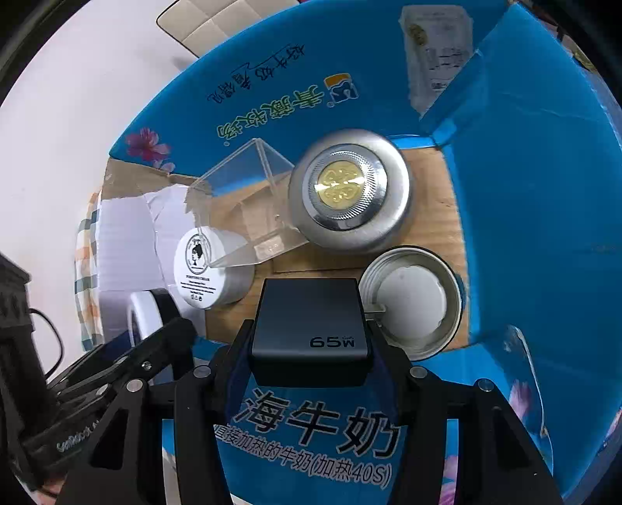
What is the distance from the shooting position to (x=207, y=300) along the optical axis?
173 millimetres

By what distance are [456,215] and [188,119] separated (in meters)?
0.193

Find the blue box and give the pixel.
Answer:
[524, 186]

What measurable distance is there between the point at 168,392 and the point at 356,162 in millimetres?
125

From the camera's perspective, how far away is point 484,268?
0.130 metres

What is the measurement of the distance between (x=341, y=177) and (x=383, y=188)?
0.021 metres

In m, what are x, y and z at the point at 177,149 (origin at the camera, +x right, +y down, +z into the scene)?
(-0.106, -0.090, 0.150)

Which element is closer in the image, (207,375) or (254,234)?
(207,375)

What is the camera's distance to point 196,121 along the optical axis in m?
0.126

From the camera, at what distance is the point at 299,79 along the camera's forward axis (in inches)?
3.98

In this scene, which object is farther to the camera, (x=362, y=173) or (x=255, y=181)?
(x=255, y=181)

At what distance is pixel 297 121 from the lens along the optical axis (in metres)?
0.133

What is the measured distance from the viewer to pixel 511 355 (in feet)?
0.341

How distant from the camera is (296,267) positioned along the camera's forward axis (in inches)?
7.42

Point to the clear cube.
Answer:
(248, 202)

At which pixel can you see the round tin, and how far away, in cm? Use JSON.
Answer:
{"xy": [349, 189], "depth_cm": 10.8}

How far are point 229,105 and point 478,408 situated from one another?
188mm

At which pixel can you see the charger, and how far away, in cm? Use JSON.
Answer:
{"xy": [311, 330], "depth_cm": 10.3}

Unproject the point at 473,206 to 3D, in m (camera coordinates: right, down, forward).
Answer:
(0.106, -0.039, 0.131)

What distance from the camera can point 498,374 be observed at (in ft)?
0.359
